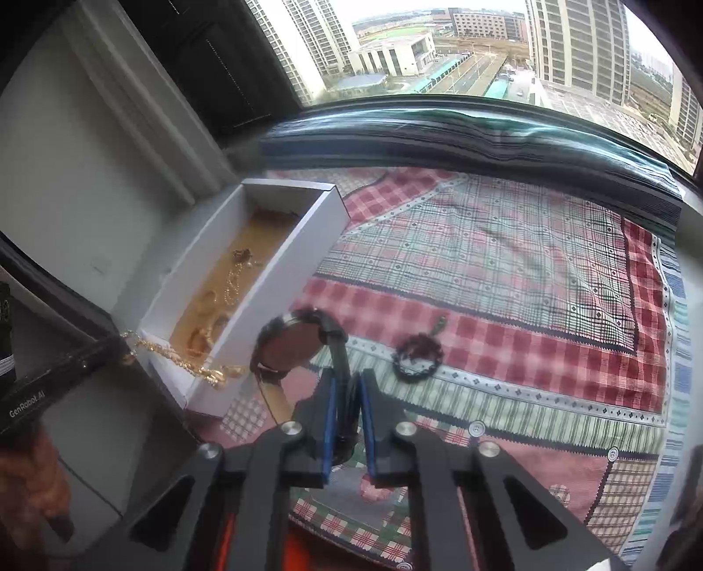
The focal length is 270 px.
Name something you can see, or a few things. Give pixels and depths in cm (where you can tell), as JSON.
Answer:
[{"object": "white box", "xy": [281, 281], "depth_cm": 45.3}, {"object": "chain", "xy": [185, 363]}, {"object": "dark wristwatch", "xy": [292, 343], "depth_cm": 11.5}]

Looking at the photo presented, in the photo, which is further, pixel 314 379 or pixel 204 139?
pixel 204 139

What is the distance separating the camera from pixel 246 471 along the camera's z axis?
2.30 inches

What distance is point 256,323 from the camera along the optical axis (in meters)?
0.437

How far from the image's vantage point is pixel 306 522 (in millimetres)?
301

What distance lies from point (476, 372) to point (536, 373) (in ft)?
0.303

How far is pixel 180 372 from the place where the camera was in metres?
0.453

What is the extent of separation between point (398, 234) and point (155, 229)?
3.534 ft

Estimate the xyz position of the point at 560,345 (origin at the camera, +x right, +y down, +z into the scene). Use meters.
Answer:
(0.316, 0.062, 0.304)

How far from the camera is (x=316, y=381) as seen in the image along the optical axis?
411 mm

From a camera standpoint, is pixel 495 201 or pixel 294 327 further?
pixel 495 201

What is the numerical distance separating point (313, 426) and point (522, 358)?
356 millimetres

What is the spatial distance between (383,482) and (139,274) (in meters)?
1.172

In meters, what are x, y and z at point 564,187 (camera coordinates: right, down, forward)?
(0.465, -0.248, 0.394)

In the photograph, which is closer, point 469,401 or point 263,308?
point 469,401

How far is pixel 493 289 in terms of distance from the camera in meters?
0.385

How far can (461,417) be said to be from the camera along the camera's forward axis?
1.037ft

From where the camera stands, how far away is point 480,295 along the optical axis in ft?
1.270
